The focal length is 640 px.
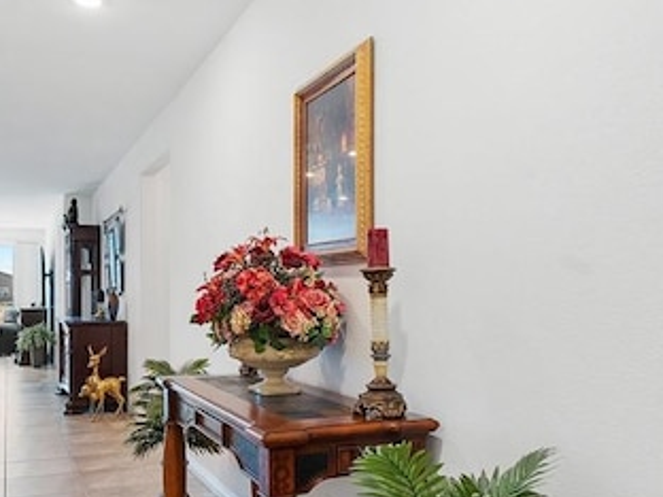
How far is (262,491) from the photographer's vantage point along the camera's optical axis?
1.62 meters

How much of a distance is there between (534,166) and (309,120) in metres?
1.21

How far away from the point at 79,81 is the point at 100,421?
2.89 metres

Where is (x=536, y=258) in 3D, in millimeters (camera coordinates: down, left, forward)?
(27, -448, 1476)

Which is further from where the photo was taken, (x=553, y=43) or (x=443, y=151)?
(x=443, y=151)

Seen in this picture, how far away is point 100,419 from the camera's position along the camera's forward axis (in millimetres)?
5431

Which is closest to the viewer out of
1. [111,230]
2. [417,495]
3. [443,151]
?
[417,495]

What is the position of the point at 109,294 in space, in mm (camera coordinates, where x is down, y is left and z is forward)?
(493, 2378, 6617)

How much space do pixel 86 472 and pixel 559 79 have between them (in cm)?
354

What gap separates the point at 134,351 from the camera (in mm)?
5827

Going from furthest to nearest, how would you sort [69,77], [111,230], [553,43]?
[111,230]
[69,77]
[553,43]

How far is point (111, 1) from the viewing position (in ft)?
10.0

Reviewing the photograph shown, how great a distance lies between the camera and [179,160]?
4.26 metres

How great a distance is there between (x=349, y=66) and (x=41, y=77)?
2.65 m

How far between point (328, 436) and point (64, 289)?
770cm

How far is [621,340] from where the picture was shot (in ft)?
4.16

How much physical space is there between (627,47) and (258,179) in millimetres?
1918

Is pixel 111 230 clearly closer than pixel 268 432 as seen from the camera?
No

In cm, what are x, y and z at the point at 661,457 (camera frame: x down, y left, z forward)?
(38, -58, 117)

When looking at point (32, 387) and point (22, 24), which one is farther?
point (32, 387)

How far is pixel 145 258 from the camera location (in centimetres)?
546

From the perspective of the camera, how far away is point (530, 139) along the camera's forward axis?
4.98 feet

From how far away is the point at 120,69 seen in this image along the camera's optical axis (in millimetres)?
3923
